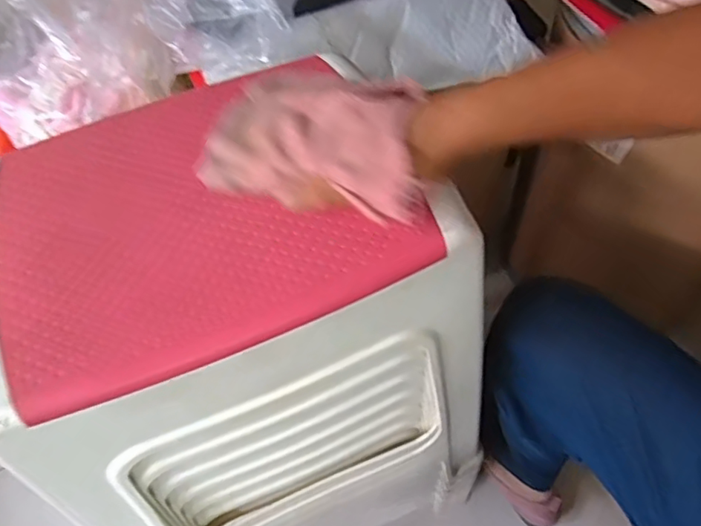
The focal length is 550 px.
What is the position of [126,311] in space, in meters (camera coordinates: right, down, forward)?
(-0.136, 0.029, 0.333)

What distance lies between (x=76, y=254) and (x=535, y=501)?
0.708 m

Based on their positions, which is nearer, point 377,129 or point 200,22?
point 377,129

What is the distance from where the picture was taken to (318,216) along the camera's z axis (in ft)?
1.191

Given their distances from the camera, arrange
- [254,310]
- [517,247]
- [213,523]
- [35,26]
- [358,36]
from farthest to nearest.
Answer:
1. [517,247]
2. [35,26]
3. [358,36]
4. [213,523]
5. [254,310]

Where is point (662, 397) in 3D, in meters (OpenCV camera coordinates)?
(0.275, 0.118, 0.484)

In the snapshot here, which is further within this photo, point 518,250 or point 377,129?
point 518,250

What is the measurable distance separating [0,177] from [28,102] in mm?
391

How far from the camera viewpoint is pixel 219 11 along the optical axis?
0.523m

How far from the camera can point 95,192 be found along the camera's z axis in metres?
0.394

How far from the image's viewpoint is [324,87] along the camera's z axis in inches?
15.73

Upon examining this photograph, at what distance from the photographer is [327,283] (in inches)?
13.16

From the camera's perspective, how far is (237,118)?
0.397 metres

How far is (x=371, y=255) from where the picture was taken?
34.3 centimetres

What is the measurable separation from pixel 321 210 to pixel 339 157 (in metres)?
0.038

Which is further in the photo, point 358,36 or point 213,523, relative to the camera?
point 358,36

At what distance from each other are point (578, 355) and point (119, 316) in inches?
15.66

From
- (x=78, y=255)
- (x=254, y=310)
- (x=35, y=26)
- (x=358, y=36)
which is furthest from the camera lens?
(x=35, y=26)

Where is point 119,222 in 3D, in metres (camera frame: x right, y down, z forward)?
(-0.159, -0.028, 0.376)

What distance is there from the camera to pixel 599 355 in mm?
507

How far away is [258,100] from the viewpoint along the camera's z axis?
40.1 cm

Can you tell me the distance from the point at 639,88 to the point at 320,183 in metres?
0.197

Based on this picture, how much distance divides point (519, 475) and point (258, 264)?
0.602 meters
